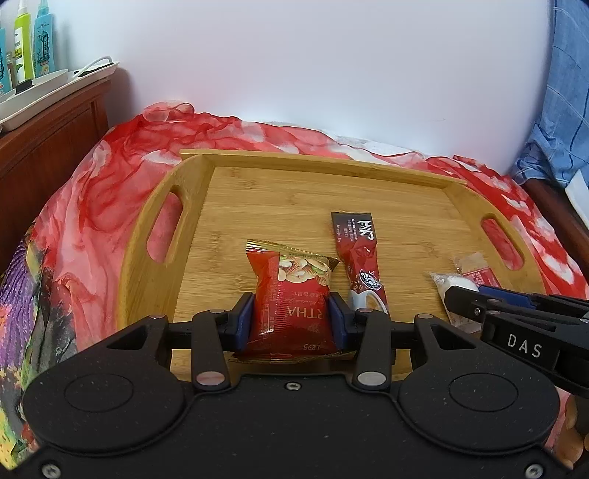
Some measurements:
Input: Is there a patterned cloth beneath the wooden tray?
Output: Yes, a patterned cloth lies beneath the wooden tray.
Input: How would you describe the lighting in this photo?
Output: Bright and fairly even
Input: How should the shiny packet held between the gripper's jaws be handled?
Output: It should be held with gentle pressure so that the packaging does not burst and its contents are not crushed.
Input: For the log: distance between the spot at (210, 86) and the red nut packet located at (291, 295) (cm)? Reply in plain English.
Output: Straight-line distance, the spot at (210, 86) to the red nut packet located at (291, 295): 48.9 cm.
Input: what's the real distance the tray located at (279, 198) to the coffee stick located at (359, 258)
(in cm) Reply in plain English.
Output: The actual distance between the tray located at (279, 198) and the coffee stick located at (359, 258) is close to 11.3 cm.
